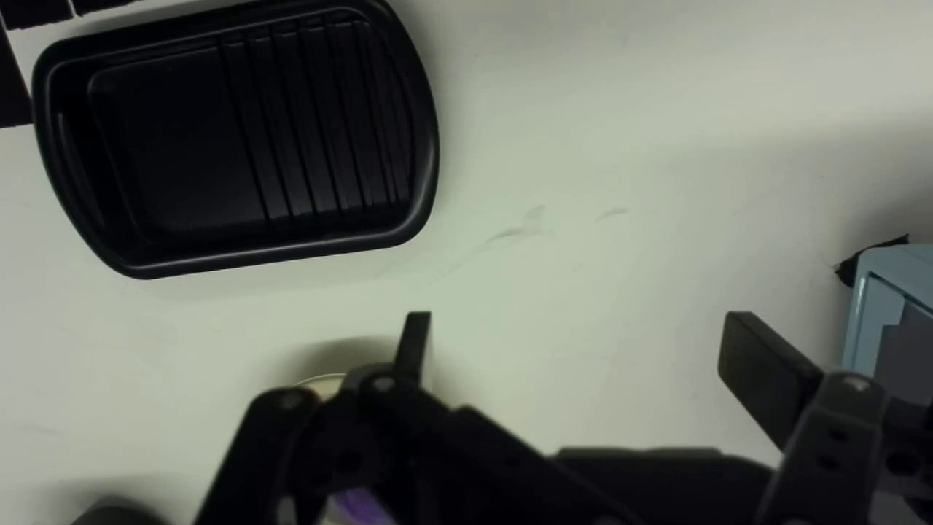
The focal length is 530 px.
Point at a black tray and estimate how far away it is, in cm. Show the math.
Pixel: (176, 145)
Edges: (42, 161), (434, 109)
Apparent span = sqrt((434 - 42)^2 + (161 - 109)^2) = 395 px
True span: about 25.5 cm
Depth = focal length * true span / apparent span = 530 * 25.5 / 395 = 34.2 cm
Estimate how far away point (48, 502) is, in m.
0.485
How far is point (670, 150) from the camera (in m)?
0.332
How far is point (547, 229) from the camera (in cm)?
35.6
